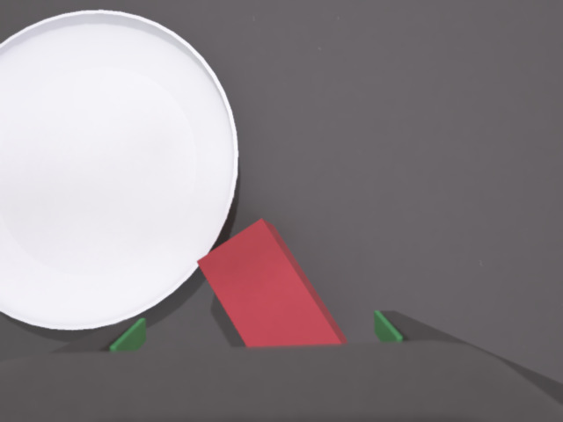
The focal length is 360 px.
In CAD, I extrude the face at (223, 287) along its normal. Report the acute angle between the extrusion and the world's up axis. 0°
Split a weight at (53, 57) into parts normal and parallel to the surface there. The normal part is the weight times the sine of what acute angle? 72°
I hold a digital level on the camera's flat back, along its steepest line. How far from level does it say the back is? 9°
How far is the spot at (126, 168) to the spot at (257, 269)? 17 centimeters
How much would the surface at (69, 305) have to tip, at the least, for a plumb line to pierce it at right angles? 23°
